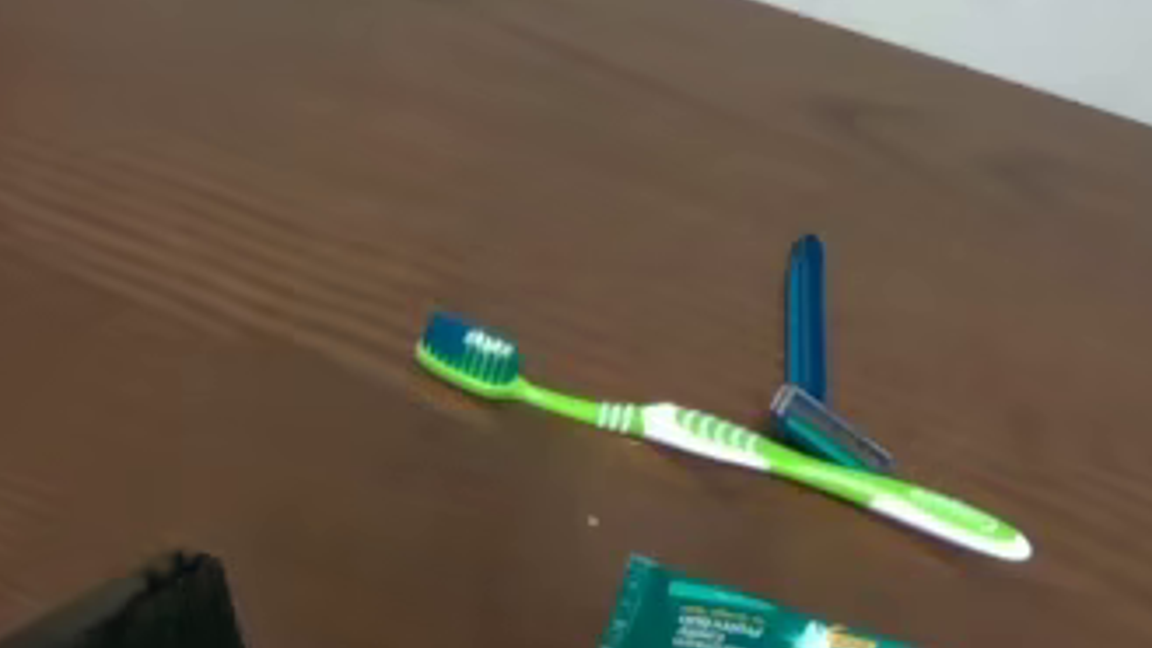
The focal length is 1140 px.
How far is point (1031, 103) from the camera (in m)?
0.596
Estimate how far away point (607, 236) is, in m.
0.409
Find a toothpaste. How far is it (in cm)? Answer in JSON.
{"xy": [698, 639], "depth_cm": 26.8}
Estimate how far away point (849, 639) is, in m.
0.270
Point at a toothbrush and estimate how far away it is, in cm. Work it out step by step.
Pixel: (467, 355)
Opposite edges: (424, 339), (1022, 559)
Size in pixels = √((1022 - 424)² + (559 - 339)²) = 637 px
Real size ≈ 18.4 cm
Distance from the camera = focal length · real size / size in pixels = 1140 · 18.4 / 637 = 32.9 cm
